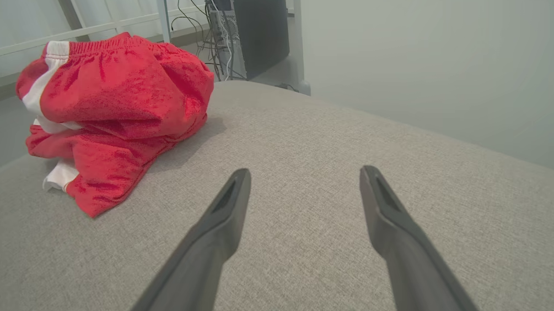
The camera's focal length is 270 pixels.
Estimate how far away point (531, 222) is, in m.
0.210
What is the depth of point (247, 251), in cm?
20.1
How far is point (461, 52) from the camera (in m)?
0.520
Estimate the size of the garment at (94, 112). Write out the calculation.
Real span ≈ 17.3 cm
Opposite edges: (47, 157), (168, 43)
Span in the image = √((168 − 47)² + (157 − 43)²) = 166 px
